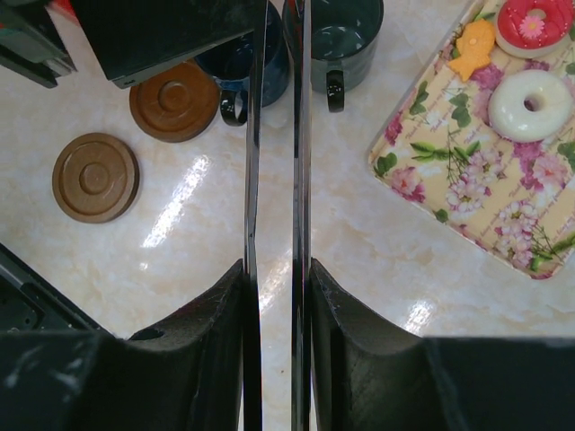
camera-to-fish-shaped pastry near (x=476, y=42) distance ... 0.355 m
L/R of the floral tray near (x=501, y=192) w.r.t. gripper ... right
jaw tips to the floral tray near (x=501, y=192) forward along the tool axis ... 0.168 m
